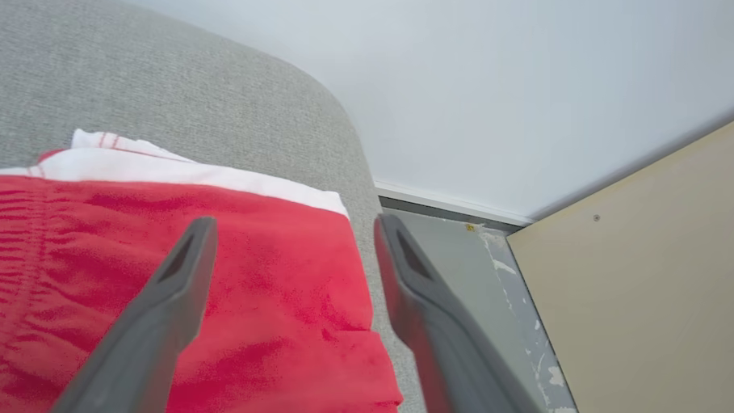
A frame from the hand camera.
Input: Depth difference? the spot at <547, 162> vs. the spot at <466, 44>.
Output: ~0.241 metres
Input: Depth difference? the spot at <638, 335> vs. the spot at <431, 122>.
Output: ~0.117 metres
Input: Depth difference? the spot at <435, 164> vs. the spot at <383, 35>.
Output: ~0.229 metres
Input: Compute the depth of the spot at <320, 142> in camera coordinates.
Output: ~0.304 metres
Input: Could you work out the distance between the spot at <466, 44> and the spot at <547, 162>?
Output: ~0.331 metres
